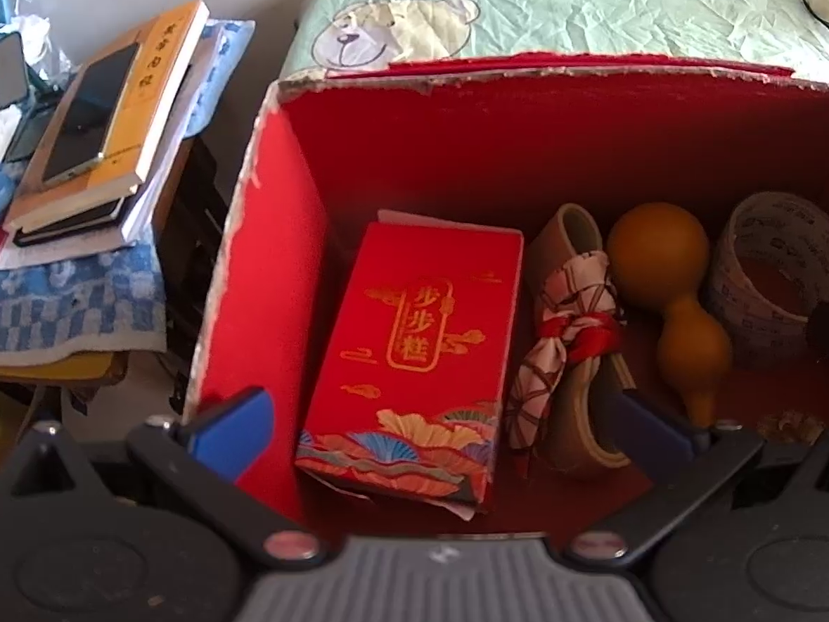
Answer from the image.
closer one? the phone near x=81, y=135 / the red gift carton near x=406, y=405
The red gift carton.

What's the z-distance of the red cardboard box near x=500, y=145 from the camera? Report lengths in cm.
23.2 centimetres.

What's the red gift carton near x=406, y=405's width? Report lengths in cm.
8.0 centimetres.

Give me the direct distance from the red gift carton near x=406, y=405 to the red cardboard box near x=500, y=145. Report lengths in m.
0.122 metres.

